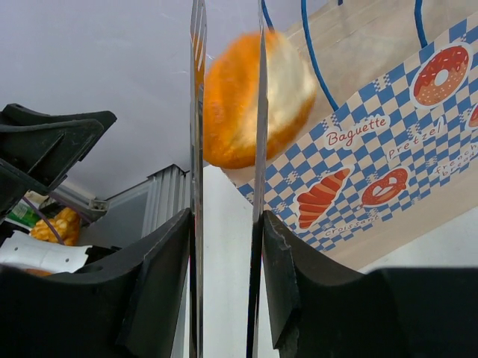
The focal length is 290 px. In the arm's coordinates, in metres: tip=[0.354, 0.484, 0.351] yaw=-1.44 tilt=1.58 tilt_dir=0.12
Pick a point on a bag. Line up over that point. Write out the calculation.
Bag: at (388, 149)
Going straight down, the gripper lands at: (354, 340)
Gap right in the picture ≈ 0.097 m
Gap up in the picture ≈ 0.102 m
Picture right, in the arm's axes = (cos(yaw), sin(yaw)) = (cos(-1.44), sin(-1.44)) = (0.130, -0.991)
Picture up, in the arm's axes = (-sin(yaw), cos(yaw)) = (0.991, 0.130)
Move = gap right · picture right + gap up · picture up = 0.097 · (0.130, -0.991) + 0.102 · (0.991, 0.130) = (0.114, -0.083) m
Target = tip + move = (0.354, 0.484) + (0.114, -0.083) = (0.468, 0.401) m
Length of the move = √(0.114² + (-0.083)²) = 0.141 m
Lined up already (within 0.02 m)? 0.141 ≥ 0.02, so no
